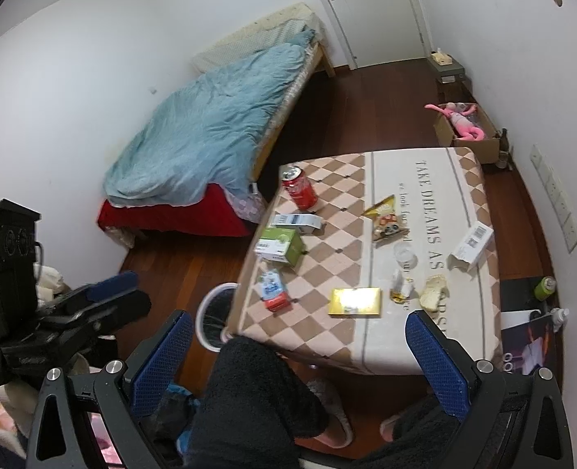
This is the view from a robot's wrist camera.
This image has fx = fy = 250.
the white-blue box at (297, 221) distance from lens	621 mm
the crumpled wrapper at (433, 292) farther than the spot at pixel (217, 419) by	82 mm
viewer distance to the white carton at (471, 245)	418 mm
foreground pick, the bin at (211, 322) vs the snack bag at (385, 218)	The snack bag
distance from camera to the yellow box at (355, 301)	509 mm
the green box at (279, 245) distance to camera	598 mm
